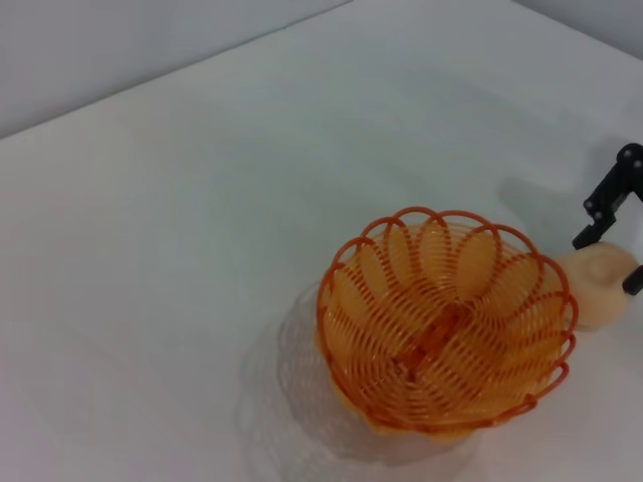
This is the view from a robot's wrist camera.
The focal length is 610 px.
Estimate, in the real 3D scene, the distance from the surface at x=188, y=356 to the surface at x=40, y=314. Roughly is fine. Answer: 10 centimeters
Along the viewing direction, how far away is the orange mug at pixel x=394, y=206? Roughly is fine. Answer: no orange mug visible
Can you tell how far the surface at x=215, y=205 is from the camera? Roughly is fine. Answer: 47 centimeters
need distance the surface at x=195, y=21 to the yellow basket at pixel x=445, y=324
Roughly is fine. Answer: 36 centimeters
